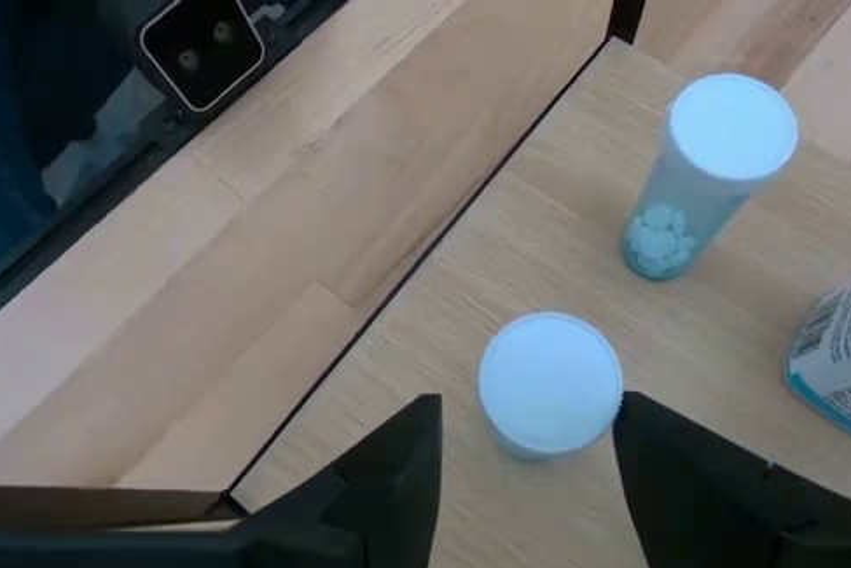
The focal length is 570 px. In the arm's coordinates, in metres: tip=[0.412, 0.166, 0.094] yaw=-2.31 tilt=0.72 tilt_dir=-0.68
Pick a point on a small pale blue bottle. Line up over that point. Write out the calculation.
Small pale blue bottle: pixel (553, 383)
Spot straight below the gripper: (528, 414)
Gap right in the image: about 0.004 m
Gap up in the image: about 0.003 m
Image right, in the arm's axes = (cos(yaw), sin(yaw)) = (cos(-2.31), sin(-2.31)) = (-0.674, -0.739)
Image up, in the arm's axes = (-sin(yaw), cos(yaw)) = (0.739, -0.674)
Move = gap right * image right + gap up * image up = 0.004 * (-0.674, -0.739) + 0.003 * (0.739, -0.674) = (0.000, -0.005) m
Goal = tip + move = (0.412, 0.166) + (0.000, -0.005) = (0.412, 0.161) m
Length of the move = sqrt(0.000^2 + (-0.005)^2) = 0.005 m
Already lined up (within 0.02 m)? 0.005 < 0.02, so yes
